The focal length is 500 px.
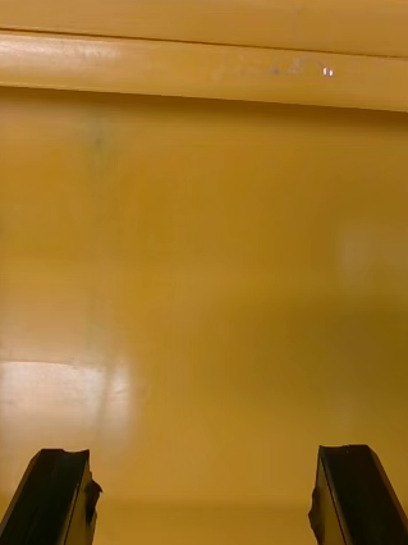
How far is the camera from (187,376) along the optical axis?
10.33 inches

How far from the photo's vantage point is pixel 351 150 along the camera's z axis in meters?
0.21

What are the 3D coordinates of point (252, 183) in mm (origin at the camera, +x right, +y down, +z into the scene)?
(22, -39, 220)

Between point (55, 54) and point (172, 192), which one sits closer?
point (55, 54)

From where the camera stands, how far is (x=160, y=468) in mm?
288

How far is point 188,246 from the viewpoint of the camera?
0.762 ft

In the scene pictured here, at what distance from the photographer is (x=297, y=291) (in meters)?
0.24

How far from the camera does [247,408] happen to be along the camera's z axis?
0.27 metres

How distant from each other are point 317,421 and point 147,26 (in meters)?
0.22

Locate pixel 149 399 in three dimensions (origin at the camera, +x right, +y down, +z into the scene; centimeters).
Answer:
(-2.8, 6.6, 26.8)

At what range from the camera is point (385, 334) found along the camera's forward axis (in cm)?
25.3

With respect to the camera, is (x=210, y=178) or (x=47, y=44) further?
(x=210, y=178)

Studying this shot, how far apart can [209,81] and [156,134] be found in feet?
0.24

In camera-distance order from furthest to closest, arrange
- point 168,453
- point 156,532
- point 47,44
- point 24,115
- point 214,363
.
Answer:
point 156,532, point 168,453, point 214,363, point 24,115, point 47,44

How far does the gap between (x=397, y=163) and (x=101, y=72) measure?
138mm

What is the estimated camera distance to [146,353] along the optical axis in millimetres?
257

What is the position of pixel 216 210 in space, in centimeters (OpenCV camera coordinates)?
(0.6, -2.8, 22.5)

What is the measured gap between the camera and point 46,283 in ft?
0.79

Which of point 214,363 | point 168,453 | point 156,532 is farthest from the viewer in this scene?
point 156,532

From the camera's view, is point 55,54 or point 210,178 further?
point 210,178

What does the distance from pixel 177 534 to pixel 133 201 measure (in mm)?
204

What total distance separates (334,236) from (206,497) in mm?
169

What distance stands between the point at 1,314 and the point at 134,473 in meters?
0.12
